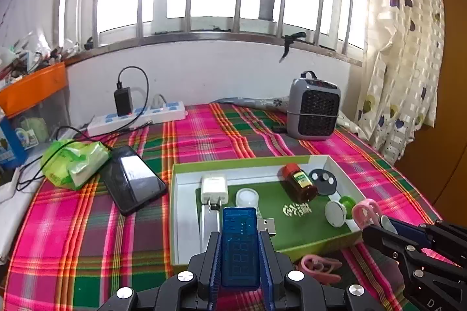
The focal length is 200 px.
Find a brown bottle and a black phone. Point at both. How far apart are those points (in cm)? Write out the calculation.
Brown bottle: at (302, 189), depth ~ 24.5 cm
Black phone: at (133, 185), depth ~ 25.7 cm
Offset in the image plane ~ 22.8 cm
Depth offset = 25.7 - 24.5 = 1.2 cm
Total distance = sqrt(offset in the image plane**2 + depth offset**2) = sqrt(22.8**2 + 1.2**2) = 22.8 cm
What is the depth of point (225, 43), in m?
0.467
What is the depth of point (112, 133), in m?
0.395
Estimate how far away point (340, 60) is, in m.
0.556
